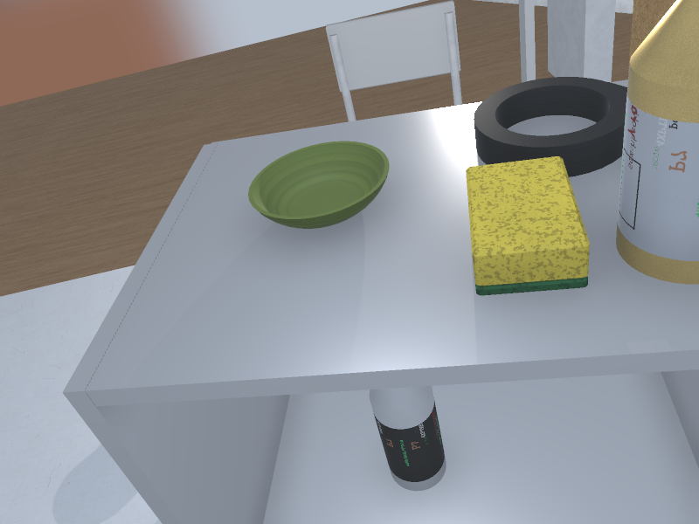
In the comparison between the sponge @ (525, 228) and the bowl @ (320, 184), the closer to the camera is the sponge.
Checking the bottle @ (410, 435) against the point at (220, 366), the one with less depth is the point at (220, 366).
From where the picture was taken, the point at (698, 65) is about 9.7 inches away.
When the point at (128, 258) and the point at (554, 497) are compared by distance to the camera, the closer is the point at (554, 497).
